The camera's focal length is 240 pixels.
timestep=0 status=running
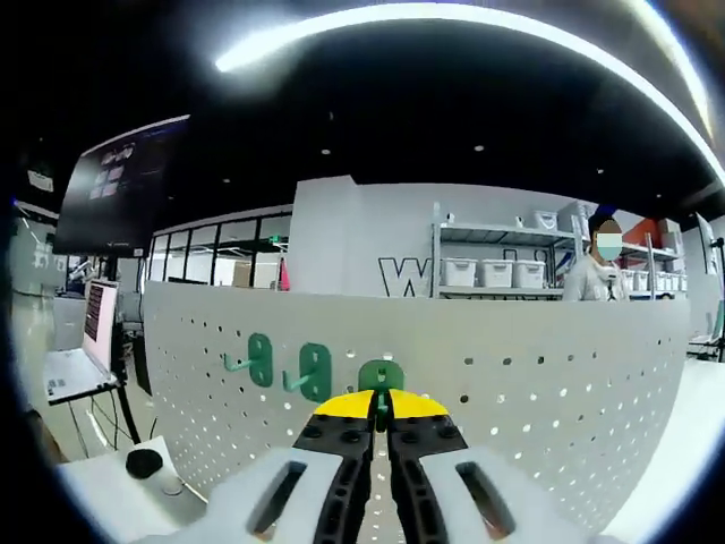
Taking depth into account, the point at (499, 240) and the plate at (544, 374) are 9ft apart.
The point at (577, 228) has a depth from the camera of 6ft.
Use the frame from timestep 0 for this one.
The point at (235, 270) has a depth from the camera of 12ft.
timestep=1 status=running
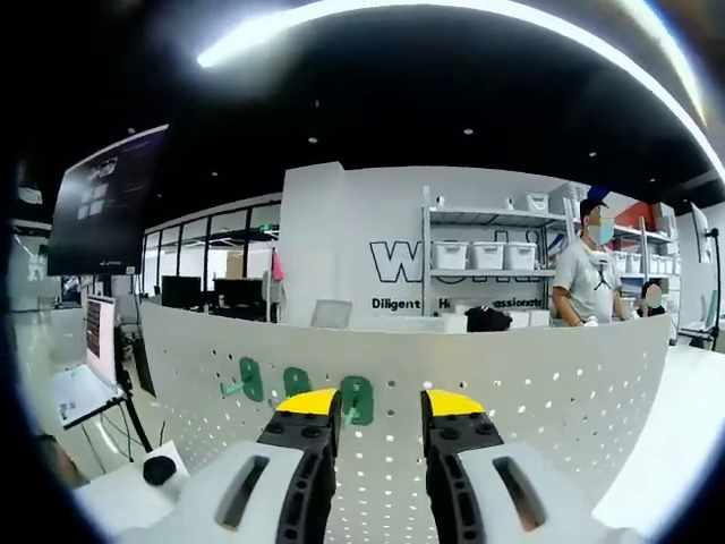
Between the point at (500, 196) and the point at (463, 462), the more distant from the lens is the point at (500, 196).
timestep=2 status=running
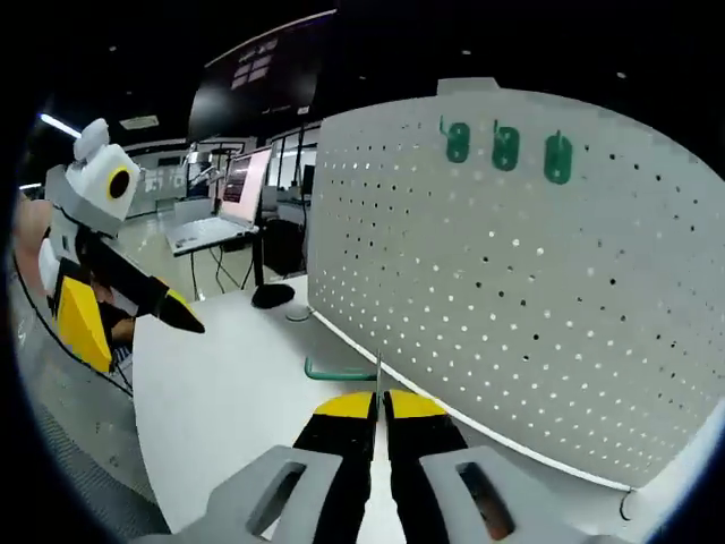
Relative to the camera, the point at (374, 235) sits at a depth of 1ft.
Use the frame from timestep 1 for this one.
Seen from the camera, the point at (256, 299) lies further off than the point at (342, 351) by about 9ft.
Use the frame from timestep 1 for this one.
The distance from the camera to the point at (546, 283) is 8ft.
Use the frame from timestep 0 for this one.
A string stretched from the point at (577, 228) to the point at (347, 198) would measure 9ft.
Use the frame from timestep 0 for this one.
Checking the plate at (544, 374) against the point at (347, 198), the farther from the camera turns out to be the point at (347, 198).
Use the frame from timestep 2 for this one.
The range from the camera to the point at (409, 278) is 1ft.
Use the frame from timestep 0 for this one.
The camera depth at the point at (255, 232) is 12ft.
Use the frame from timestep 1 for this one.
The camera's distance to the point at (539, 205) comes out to 7ft.
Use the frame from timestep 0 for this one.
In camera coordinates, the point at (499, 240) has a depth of 8ft.
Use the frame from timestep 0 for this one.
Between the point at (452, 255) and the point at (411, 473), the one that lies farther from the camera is the point at (452, 255).
